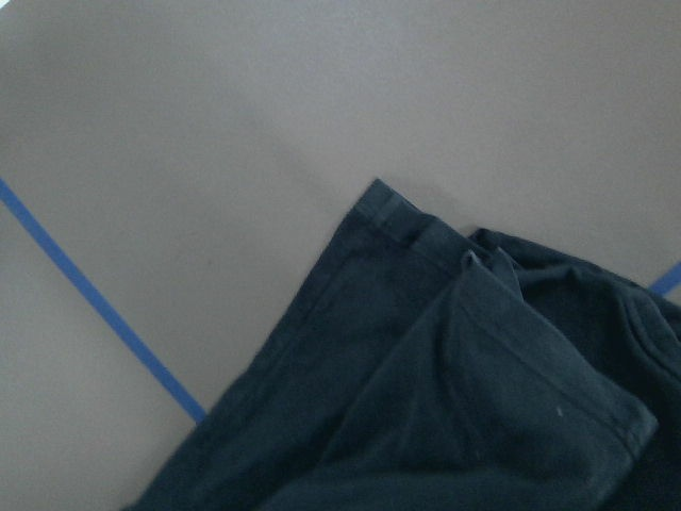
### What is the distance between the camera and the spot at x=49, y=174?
315 mm

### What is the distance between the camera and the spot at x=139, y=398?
313 mm

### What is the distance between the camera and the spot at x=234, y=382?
295 mm

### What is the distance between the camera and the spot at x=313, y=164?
292 mm

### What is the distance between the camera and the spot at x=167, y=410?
309 mm

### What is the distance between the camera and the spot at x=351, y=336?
282 mm

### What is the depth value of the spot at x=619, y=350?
261 mm

